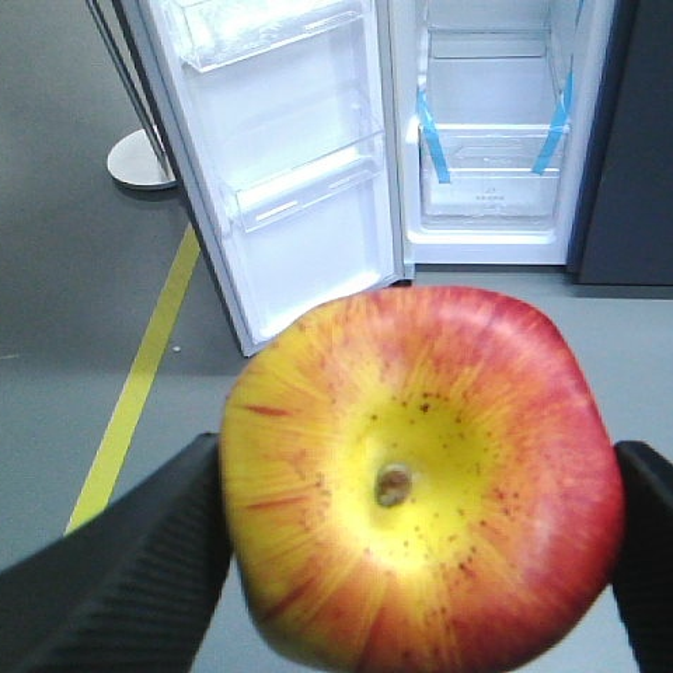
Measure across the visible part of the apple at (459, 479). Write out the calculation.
True size ≈ 6.1 cm
Endpoints: (223, 479), (620, 479)
Size in the image = 620 - 223 = 397 px
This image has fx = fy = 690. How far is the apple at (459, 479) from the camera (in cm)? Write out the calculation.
Distance from the camera = focal length × true size / size in the image = 690 × 6.1 / 397 = 10.6 cm
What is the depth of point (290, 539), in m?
0.10
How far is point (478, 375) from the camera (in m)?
0.11
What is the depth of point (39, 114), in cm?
208.9
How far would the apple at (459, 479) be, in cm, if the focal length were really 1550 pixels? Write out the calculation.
Distance from the camera = focal length × true size / size in the image = 1550 × 6.1 / 397 = 23.8 cm
